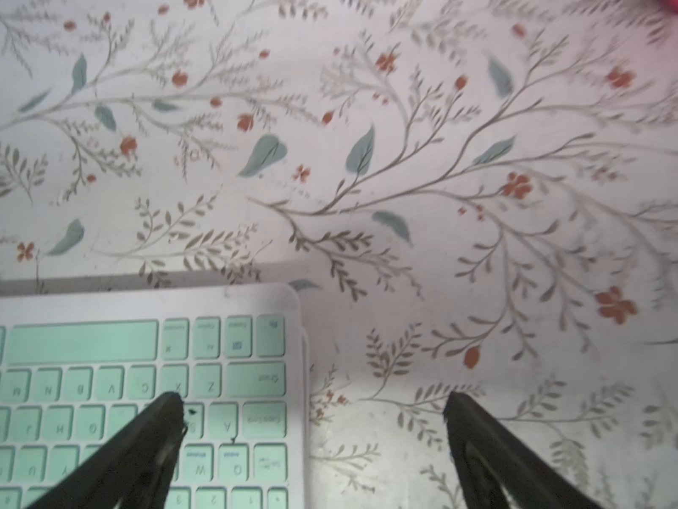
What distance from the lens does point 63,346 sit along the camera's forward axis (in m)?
0.145

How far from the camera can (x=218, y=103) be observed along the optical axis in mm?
179

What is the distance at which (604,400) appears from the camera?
158 millimetres

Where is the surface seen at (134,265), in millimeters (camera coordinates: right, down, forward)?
(-125, 6, 162)

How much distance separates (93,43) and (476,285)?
29.6cm

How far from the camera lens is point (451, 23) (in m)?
0.190

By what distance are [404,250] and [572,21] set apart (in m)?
0.177

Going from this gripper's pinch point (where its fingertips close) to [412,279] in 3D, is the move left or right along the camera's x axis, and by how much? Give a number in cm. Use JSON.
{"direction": "right", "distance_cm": 4.9}

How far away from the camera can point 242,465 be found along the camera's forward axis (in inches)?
5.44

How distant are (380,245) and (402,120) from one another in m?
0.075

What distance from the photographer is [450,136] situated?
17.8cm

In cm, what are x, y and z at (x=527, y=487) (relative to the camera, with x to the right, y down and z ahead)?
(4.1, 4.7, 6.7)

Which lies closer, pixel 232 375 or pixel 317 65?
pixel 232 375

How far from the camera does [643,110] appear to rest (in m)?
0.182

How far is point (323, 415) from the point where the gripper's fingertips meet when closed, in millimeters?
65

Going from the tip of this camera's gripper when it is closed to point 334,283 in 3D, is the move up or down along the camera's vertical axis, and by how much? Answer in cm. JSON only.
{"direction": "up", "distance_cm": 3.4}

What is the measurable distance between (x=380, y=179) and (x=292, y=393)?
0.122 metres

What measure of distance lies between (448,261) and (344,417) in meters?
0.098

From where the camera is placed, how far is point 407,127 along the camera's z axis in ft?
0.585

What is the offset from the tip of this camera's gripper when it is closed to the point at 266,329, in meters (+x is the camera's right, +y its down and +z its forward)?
(-0.031, -0.012, 0.054)

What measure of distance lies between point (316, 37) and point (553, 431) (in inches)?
9.98

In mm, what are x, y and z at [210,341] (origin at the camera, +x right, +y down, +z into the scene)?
(-70, 44, 148)

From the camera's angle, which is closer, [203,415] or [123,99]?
[203,415]

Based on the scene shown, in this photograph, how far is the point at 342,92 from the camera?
7.15 inches
